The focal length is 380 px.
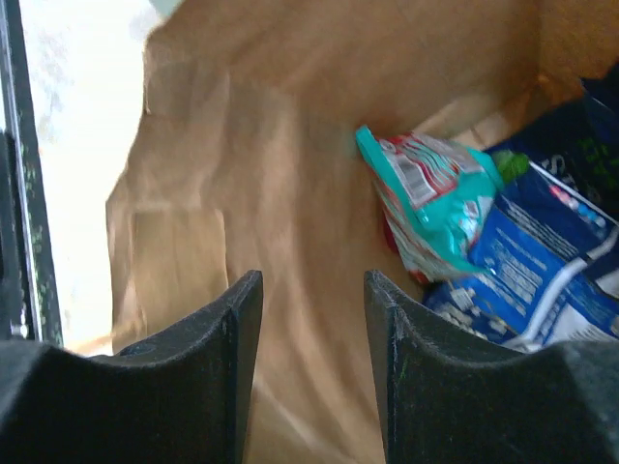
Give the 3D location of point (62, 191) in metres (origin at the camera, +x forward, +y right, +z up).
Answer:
(0.306, -0.206, 0.037)

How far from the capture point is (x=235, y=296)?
11.3 centimetres

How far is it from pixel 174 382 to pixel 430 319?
0.062m

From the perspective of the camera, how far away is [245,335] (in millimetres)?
109

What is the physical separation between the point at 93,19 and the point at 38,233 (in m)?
0.219

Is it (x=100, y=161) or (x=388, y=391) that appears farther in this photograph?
(x=100, y=161)

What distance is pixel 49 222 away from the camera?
11.64 inches

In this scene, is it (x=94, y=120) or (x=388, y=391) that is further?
(x=94, y=120)

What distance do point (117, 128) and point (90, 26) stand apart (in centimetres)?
11.7

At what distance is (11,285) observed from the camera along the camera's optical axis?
27.6cm

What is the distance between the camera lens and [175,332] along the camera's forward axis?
87 mm

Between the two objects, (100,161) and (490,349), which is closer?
(490,349)

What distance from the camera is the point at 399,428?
0.283 feet

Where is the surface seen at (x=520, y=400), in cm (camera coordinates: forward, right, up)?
(4.2, 2.3, -1.8)

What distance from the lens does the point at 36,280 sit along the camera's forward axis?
28.0cm

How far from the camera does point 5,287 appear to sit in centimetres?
27.5

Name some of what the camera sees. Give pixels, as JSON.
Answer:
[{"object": "teal packet", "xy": [426, 198]}, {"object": "dark blue packet", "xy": [542, 266]}]
